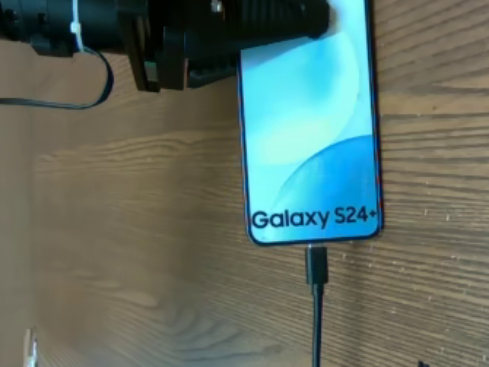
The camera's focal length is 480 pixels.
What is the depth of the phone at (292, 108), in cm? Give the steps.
Real span ~ 8.0 cm
Edge pixels: (239, 111), (375, 104)
Apparent span = sqrt((375 - 239)**2 + (111 - 104)**2) = 136 px
Depth = focal length * real span / apparent span = 480 * 8.0 / 136 = 28.2 cm
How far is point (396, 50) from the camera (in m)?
0.258
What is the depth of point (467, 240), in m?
0.231
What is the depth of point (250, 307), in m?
0.360
